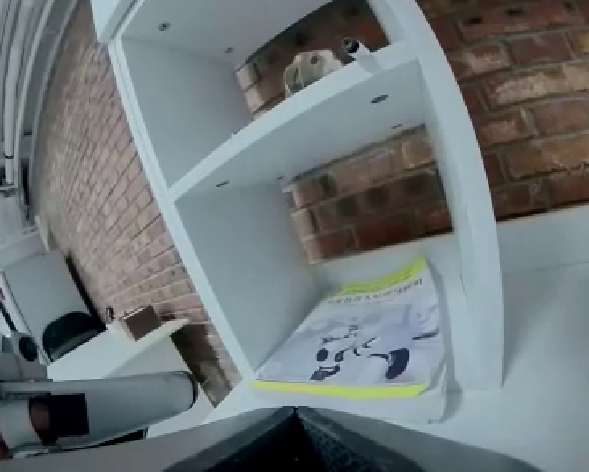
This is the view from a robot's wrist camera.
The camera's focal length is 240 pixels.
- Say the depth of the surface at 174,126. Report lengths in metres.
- 0.29 metres
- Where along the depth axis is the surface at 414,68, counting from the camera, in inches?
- 5 inches
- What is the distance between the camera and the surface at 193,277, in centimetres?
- 28 centimetres
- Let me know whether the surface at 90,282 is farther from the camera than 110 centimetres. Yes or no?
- yes
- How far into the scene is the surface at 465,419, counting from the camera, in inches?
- 5 inches
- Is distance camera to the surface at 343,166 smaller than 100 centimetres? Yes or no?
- yes
